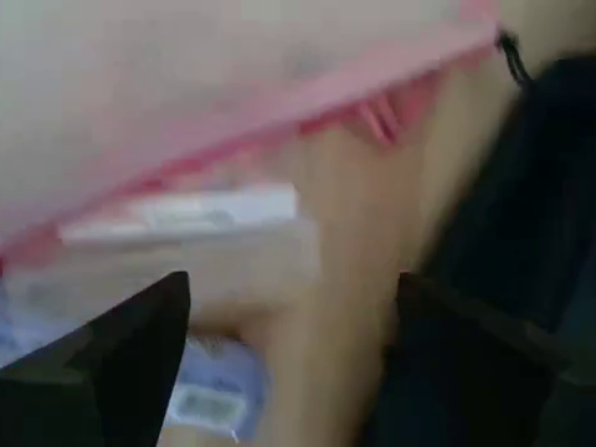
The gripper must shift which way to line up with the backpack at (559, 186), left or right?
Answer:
Right, no doubt.
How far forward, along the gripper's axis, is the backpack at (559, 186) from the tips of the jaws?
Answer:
Looks like 7.4 centimetres.
